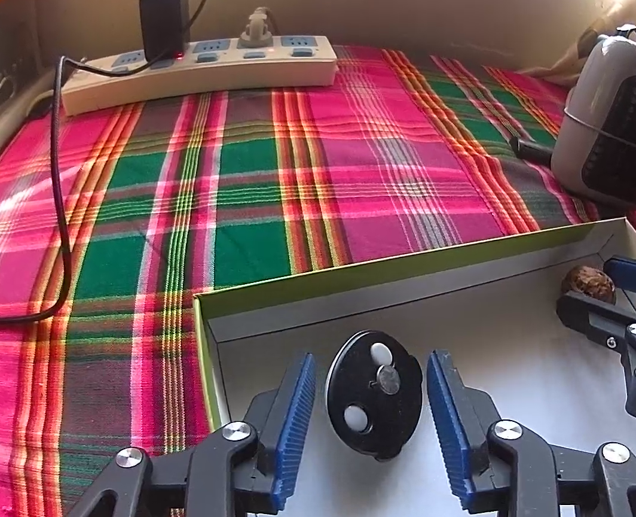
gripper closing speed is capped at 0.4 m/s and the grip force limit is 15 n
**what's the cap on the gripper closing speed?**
the closing speed is capped at 0.4 m/s.

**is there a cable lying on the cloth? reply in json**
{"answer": "yes"}

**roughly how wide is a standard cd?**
about 12 cm

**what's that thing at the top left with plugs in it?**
it's a white power strip.

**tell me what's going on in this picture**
a gripper with blue-padded fingers is held around a black disc over a shallow open box, on a bright plaid cloth with some electrical gear behind it.

**Judging from the image, how far is pixel [403, 128] from pixel [455, 298] (inches)? Number only.**
6.1

**I'm wondering how far the white power strip @ [202, 72] is from the black round disc @ [374, 395]. In inches, please. Number only.**
10.9

